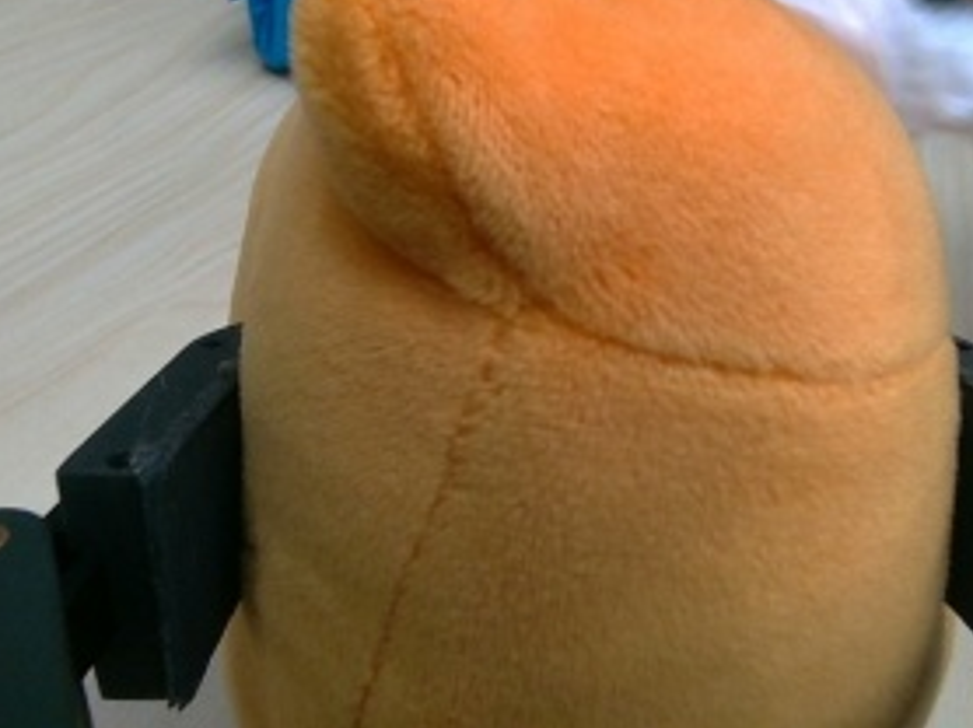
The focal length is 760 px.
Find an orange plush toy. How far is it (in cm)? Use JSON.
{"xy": [600, 330], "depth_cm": 5.7}
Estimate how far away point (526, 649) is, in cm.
6.1
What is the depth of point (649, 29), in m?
0.060
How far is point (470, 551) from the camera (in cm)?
6.0
